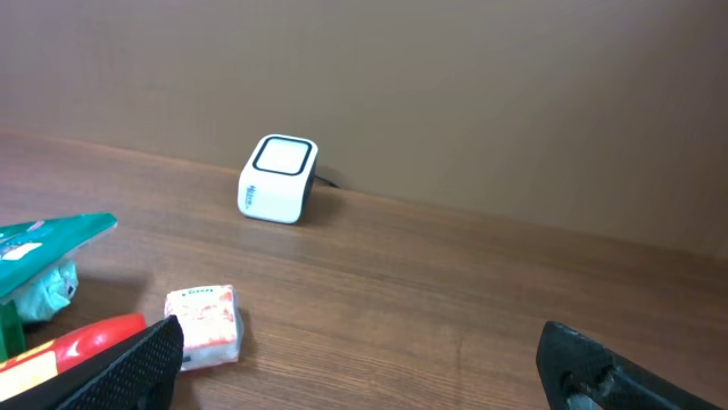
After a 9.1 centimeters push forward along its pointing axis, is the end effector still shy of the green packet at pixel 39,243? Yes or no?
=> yes
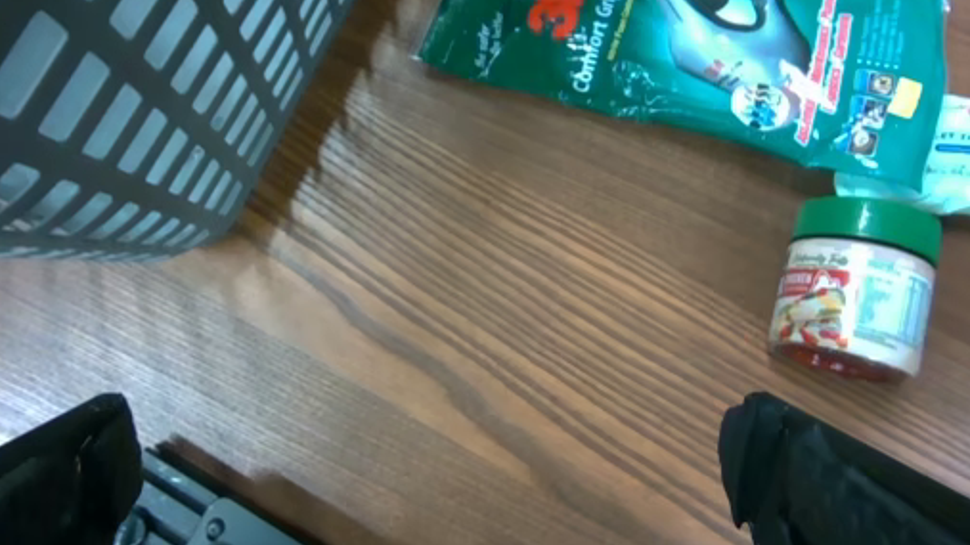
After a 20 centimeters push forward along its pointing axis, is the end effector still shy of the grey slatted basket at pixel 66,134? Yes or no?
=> no
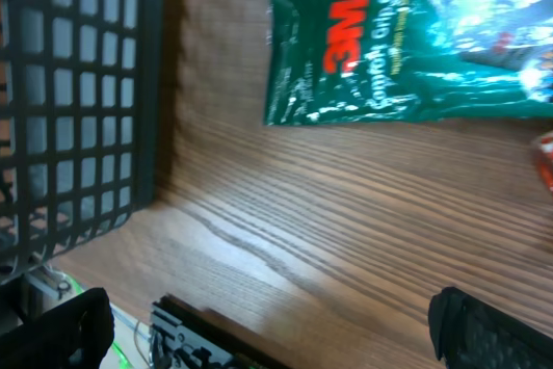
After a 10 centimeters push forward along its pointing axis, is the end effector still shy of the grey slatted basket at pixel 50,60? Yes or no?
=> yes
